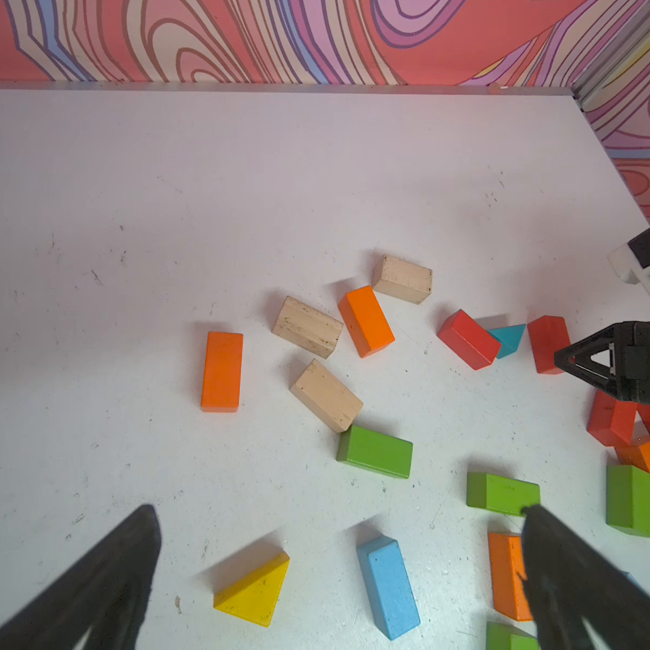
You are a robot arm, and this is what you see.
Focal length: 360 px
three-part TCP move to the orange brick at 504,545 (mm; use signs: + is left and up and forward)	-154, -232, +145
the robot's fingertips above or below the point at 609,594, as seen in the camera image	above
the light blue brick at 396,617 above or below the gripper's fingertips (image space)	below
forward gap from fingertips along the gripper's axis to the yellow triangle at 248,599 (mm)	83
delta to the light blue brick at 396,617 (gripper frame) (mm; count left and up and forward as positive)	-47, -229, +90
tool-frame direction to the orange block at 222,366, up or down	down
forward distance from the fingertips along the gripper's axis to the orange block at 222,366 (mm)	191
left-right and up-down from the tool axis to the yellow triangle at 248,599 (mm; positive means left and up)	+61, -193
